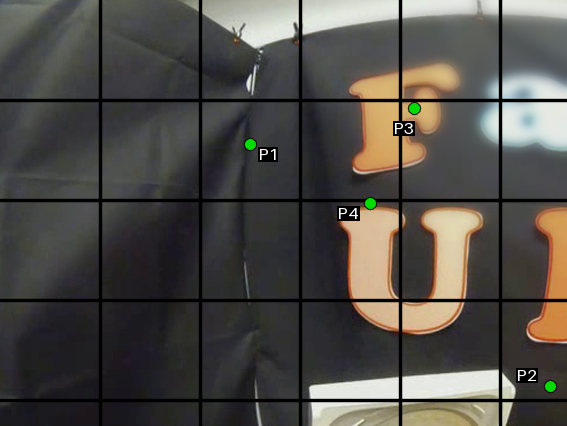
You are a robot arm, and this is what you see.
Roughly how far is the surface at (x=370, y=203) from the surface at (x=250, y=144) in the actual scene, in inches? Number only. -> 16.9
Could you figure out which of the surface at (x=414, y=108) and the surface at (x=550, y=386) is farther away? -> surface at (x=414, y=108)
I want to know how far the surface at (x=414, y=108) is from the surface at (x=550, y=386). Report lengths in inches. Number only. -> 30.6
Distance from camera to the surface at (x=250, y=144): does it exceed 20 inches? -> yes
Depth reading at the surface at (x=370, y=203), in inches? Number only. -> 32.6
